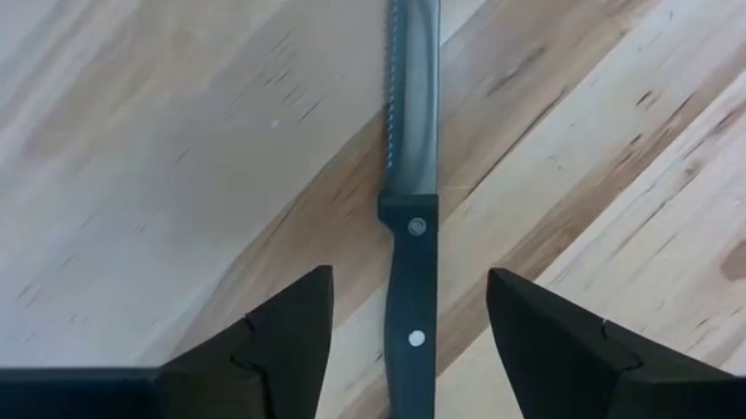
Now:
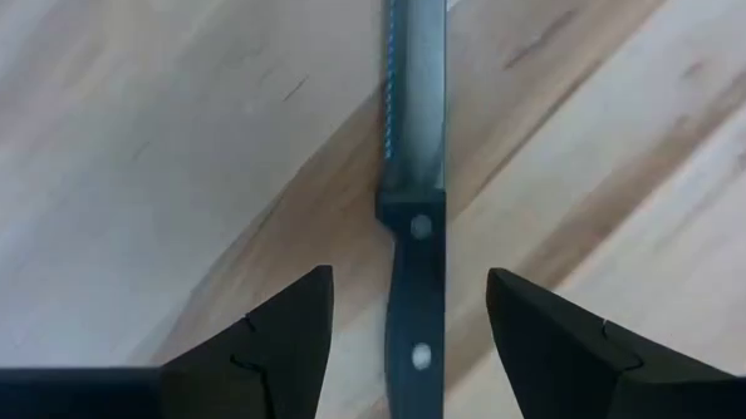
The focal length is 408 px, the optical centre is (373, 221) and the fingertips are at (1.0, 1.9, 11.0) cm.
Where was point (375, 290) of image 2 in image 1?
[376, 282]
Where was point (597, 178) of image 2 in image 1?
[566, 188]
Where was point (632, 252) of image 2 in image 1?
[599, 250]
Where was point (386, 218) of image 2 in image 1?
[387, 219]
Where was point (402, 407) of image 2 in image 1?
[399, 388]
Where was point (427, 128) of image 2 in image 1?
[422, 144]
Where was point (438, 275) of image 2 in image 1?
[432, 268]
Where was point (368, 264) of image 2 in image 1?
[371, 258]
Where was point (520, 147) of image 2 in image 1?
[502, 159]
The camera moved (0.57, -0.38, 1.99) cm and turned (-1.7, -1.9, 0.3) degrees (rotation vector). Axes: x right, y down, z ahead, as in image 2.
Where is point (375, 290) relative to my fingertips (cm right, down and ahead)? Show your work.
In image 1: (376, 282)
Lens distortion: small
Without the rotation = (376, 282) rotated by (1.7, 1.9, -0.3) degrees = (390, 270)
Disparity in y = 270 − 290 = -20 px
Pixels from centre = 270 − 221 = 49 px
Depth = (focal length × move down − pixels from centre × move ahead) ÷ disparity = (408 × (-0.38) − 49 × 1.99) ÷ (-20) = (-155.04 − 97.51) ÷ (-20) = -252.55 ÷ (-20) = 12.6 cm
Right of the camera = (x − centre x) × depth ÷ focal length = (375 − 373) × 12.6 ÷ 408 = 0.1 cm
Down from the camera = (y − centre y) × depth ÷ focal length = (290 − 221) × 12.6 ÷ 408 = 2.1 cm
From the fingertips = (right, down, depth) − fingertips = (0.1, 2.1, 12.6) − (1.0, 1.9, 11.0) = (-0.9, 0.2, 1.6) cm
If I closed now, would that point be between the fingertips? maybe
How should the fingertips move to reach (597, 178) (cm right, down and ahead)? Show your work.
In image 1: (566, 188)
Lens distortion: small
Without the rotation = (566, 188) rotated by (1.7, 1.9, -0.3) degrees = (583, 174)
Disparity in x = 583 − 597 = -14 px
Pixels from centre = 583 − 373 = 210 px
Depth = (focal length × move right − pixels from centre × move ahead) ÷ disparity = (408 × 0.57 − 210 × 1.99) ÷ (-14) = (232.56 − 417.9) ÷ (-14) = -185.34 ÷ (-14) = 13.2 cm
Right of the camera = (x − centre x) × depth ÷ focal length = (597 − 373) × 13.2 ÷ 408 = 7.2 cm
Down from the camera = (y − centre y) × depth ÷ focal length = (178 − 221) × 13.2 ÷ 408 = -1.4 cm
From the fingertips = (right, down, depth) − fingertips = (7.2, -1.4, 13.2) − (1.0, 1.9, 11.0) = (6.2, -3.3, 2.2) cm
If I closed now, would that point be between the fingertips? no
